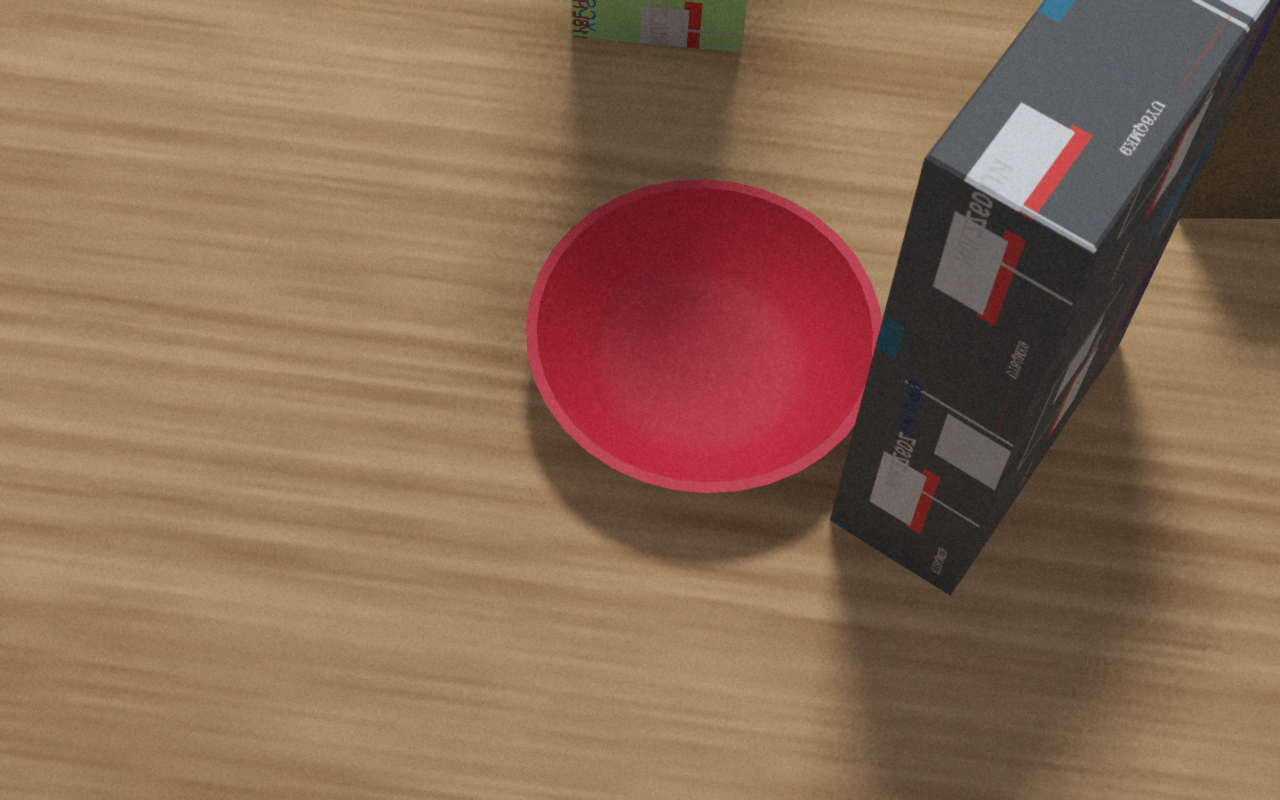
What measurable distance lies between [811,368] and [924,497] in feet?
0.24

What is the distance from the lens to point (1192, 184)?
1.720 ft

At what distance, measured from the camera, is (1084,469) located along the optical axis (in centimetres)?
58.8

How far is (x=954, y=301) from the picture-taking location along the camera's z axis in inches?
17.90

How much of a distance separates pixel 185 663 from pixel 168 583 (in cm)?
2.4

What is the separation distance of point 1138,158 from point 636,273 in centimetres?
20.9

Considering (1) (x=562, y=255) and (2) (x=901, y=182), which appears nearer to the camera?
(1) (x=562, y=255)

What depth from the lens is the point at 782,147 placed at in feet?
2.08

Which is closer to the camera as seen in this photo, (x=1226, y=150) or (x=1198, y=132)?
(x=1198, y=132)

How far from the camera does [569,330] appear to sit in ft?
1.94

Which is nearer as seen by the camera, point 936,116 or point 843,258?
point 843,258

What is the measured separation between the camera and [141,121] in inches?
24.91

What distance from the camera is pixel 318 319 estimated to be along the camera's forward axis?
0.60 meters

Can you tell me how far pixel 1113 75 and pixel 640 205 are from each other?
19.4cm

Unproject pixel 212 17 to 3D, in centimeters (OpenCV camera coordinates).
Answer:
(-13.2, -11.8, 65.1)

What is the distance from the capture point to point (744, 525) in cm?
57.7

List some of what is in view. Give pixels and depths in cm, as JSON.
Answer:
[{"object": "box", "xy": [1032, 260], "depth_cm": 42.5}]

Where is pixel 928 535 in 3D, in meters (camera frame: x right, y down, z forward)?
(0.075, 0.035, 0.549)
